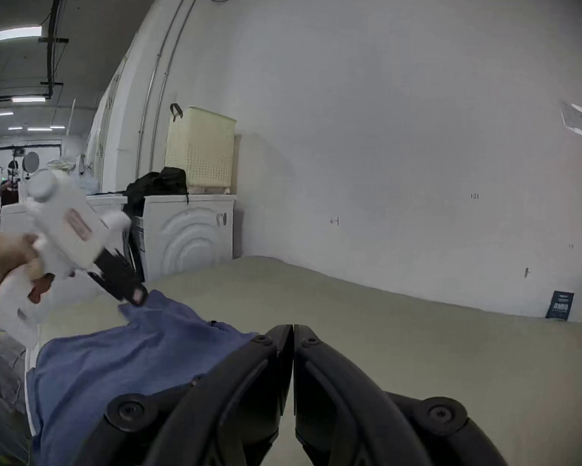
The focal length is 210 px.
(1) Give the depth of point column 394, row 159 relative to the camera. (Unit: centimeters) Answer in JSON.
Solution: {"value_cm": 84.0}
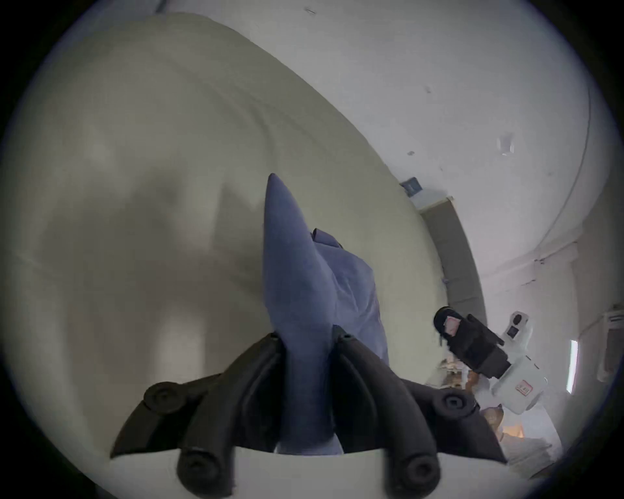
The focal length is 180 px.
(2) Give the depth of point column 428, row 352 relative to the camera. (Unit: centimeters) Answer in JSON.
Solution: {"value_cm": 51.6}
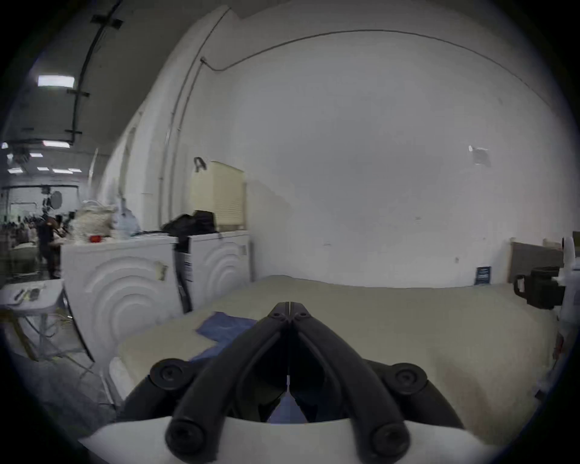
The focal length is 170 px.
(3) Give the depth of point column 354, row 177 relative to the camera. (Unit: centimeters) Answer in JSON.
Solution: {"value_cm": 108.4}
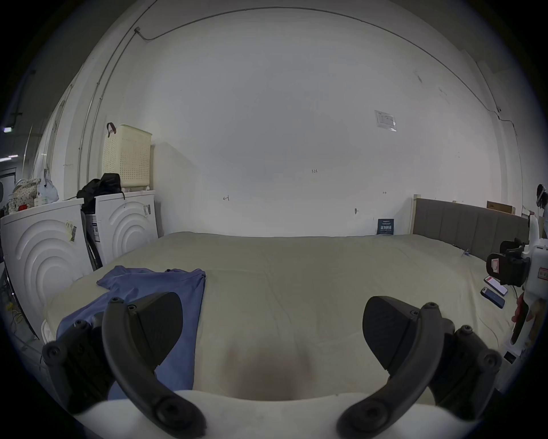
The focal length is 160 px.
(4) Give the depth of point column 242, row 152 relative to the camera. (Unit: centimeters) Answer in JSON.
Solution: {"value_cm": 107.6}
